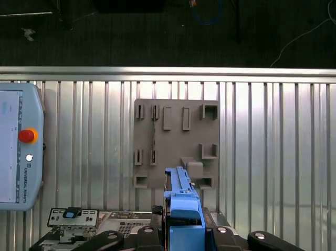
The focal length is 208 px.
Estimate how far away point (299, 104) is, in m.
0.520
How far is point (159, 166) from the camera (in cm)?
50.4
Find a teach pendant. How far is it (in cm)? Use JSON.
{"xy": [18, 147], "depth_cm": 47.1}
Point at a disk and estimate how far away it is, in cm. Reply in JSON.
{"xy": [181, 201], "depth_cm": 12.5}
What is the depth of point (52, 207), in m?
0.508
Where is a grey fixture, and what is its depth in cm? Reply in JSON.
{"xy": [176, 143], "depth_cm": 50.3}
